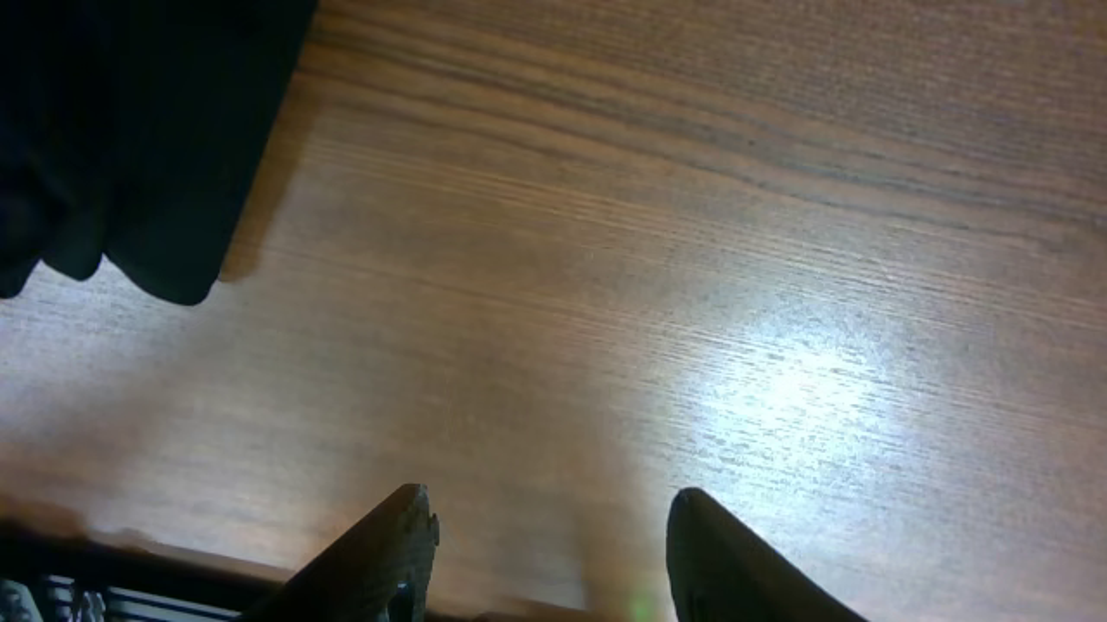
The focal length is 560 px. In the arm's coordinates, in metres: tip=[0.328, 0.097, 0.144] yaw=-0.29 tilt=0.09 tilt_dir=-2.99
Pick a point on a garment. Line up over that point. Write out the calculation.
Garment: at (144, 80)
Going straight down, the gripper lands at: (582, 225)
Offset right in the picture ≈ -0.168 m
Offset up in the picture ≈ 0.056 m
Picture right, in the arm's axes = (cos(yaw), sin(yaw)) = (cos(-0.29), sin(-0.29)) = (0.958, -0.286)
Picture up, in the arm's axes = (-sin(yaw), cos(yaw)) = (0.286, 0.958)
Move = offset right × picture right + offset up × picture up = -0.168 × (0.958, -0.286) + 0.056 × (0.286, 0.958) = (-0.145, 0.102) m
Goal = tip + move = (0.328, 0.097) + (-0.145, 0.102) = (0.183, 0.199) m
Length of the move = √((-0.145)² + 0.102²) = 0.177 m
Lined up before moving (within 0.02 m)? 0.177 ≥ 0.02, so no
